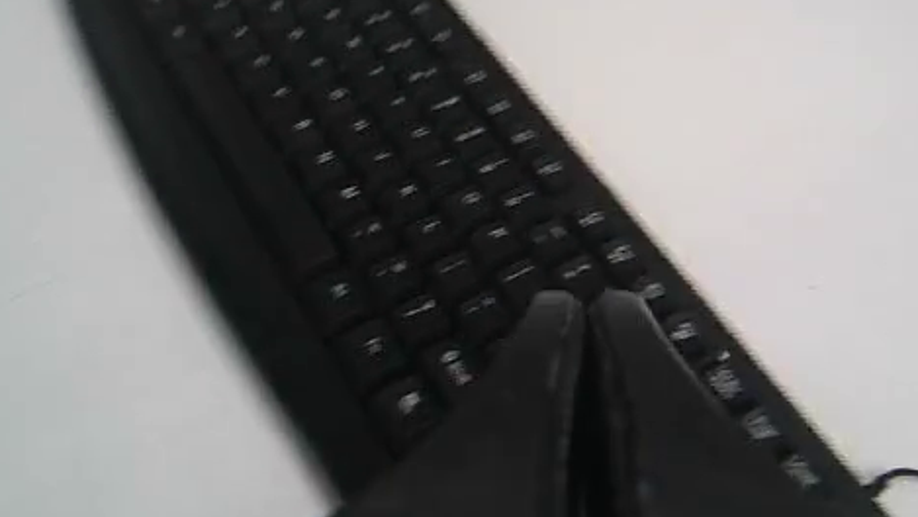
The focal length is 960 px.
Would a move to the left bring the gripper in line with the keyboard at <363, 183>? Format: JSON Answer: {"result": true}
Please tell me the depth of the keyboard at <363, 183> as seen from the camera. (in metres) Roughly is fine. Format: JSON Answer: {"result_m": 0.36}
